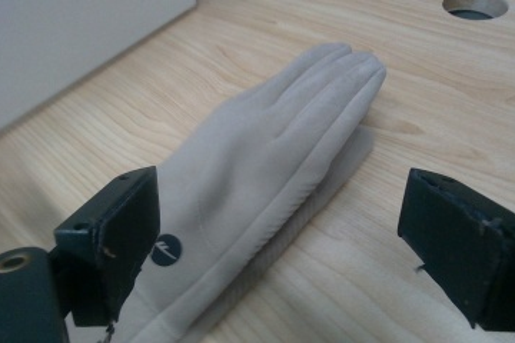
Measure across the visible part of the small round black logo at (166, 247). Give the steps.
Actual size ≈ 1.4 cm
Opposite edges: (166, 235), (166, 265)
Size in pixels = 265 − 235 = 30 px
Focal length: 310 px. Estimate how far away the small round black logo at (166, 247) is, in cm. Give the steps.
Depth = focal length × actual size ÷ size in pixels = 310 × 1.4 ÷ 30 = 14.5 cm
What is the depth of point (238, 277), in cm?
15.9
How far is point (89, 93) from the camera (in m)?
0.272
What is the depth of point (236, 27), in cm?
30.4
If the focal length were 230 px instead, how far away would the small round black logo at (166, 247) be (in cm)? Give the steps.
Depth = focal length × actual size ÷ size in pixels = 230 × 1.4 ÷ 30 = 10.7 cm
